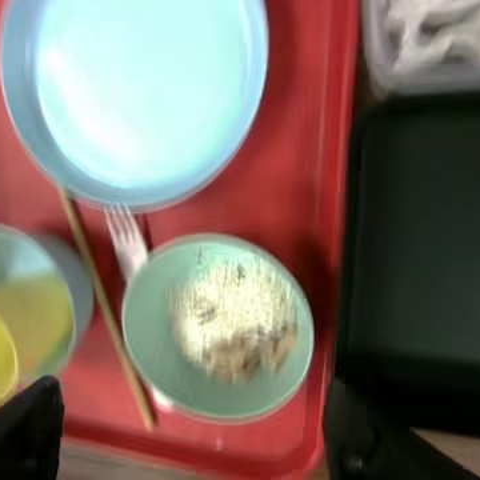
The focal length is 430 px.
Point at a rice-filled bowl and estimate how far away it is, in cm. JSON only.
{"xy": [218, 332], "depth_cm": 30.2}
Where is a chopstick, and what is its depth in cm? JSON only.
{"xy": [138, 392], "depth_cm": 34.2}
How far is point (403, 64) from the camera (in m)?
0.23
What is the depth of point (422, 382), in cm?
27.7
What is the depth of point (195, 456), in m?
0.34
